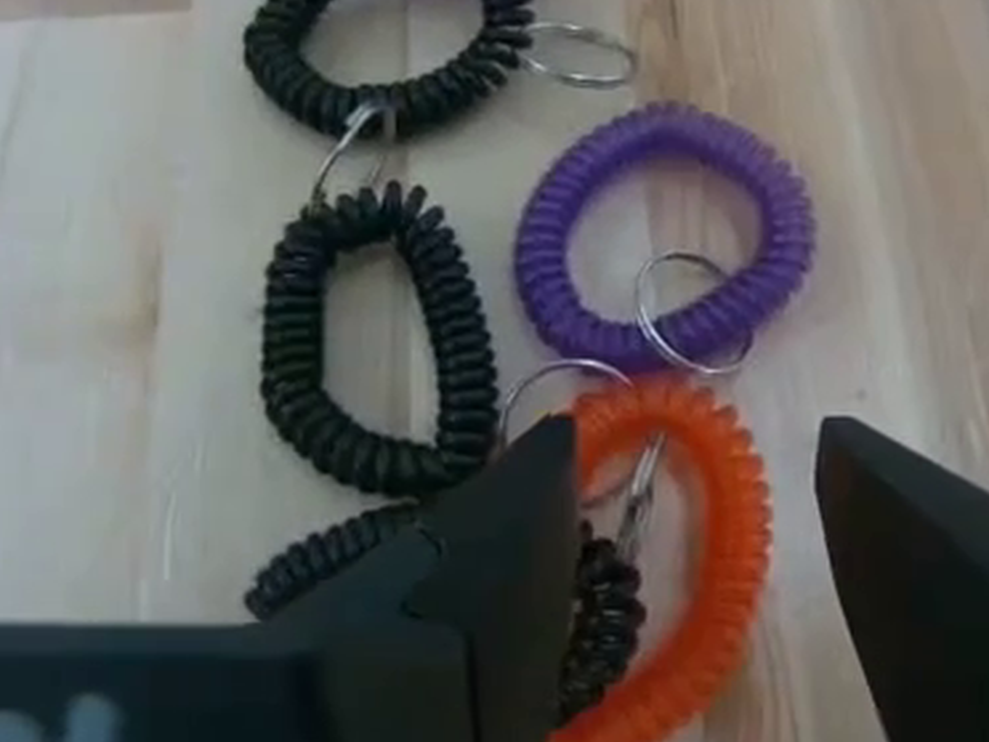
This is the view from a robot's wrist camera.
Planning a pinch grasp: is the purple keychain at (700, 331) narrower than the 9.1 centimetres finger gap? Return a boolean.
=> true
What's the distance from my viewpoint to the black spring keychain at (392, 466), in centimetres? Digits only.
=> 13.9
